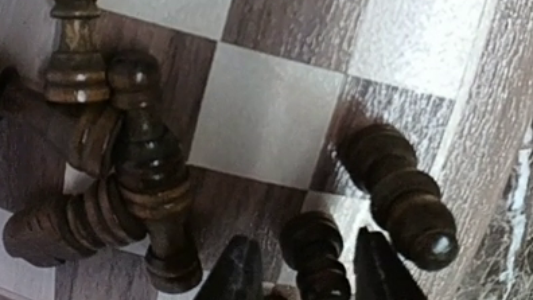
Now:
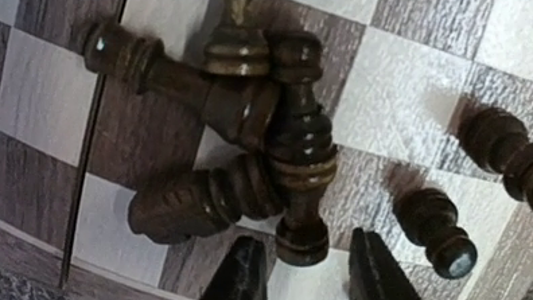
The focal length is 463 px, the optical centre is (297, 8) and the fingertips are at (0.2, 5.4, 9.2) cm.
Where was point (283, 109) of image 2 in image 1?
[124, 136]
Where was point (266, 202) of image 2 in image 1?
[119, 230]
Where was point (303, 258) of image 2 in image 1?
[172, 286]
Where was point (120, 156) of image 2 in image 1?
out of view
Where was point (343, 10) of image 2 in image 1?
[191, 25]
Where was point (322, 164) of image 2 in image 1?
[170, 192]
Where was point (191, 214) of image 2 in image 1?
[52, 240]
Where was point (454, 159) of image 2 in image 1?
[335, 180]
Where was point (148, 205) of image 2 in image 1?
[16, 230]
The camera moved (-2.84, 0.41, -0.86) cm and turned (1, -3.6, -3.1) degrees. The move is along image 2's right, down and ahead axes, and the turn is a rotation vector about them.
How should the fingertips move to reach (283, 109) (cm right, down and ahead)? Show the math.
Same point in image 1: (124, 136)
Lens distortion: significant, but it mostly cancels in the depth
Corrected for the turn = (124, 136) rotated by (-1, 3.6, 3.1) degrees = (149, 133)
Parallax in x = 149 - 283 = -134 px
Pixels from centre = 149 - 297 = -148 px
Depth = (focal length * move right - pixels from centre * move ahead) / parallax = (463 * (-2.84) - (-148) * (-0.86)) / (-134) = (-1314.92 - 127.28) / (-134) = -1442.2 / (-134) = 10.8 cm
Right of the camera = (x - centre x) * depth / focal length = (283 - 297) * 10.8 / 463 = -0.3 cm
Down from the camera = (y - centre y) * depth / focal length = (109 - 8) * 10.8 / 463 = 2.4 cm
From the fingertips = (right, down, depth) - fingertips = (-0.3, 2.4, 10.8) - (0.2, 5.4, 9.2) = (-0.5, -3.0, 1.6) cm
Between the fingers? no
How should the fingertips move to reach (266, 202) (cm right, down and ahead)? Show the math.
Same point in image 1: (119, 230)
Lens distortion: too large to triangulate
Depth ≈ 9.7 cm
Right of the camera ≈ -0.7 cm
Down from the camera ≈ 4.3 cm
From the fingertips = (right, down, depth) - fingertips = (-0.7, 4.3, 9.7) - (0.2, 5.4, 9.2) = (-0.9, -1.1, 0.5) cm
Between the fingers? maybe
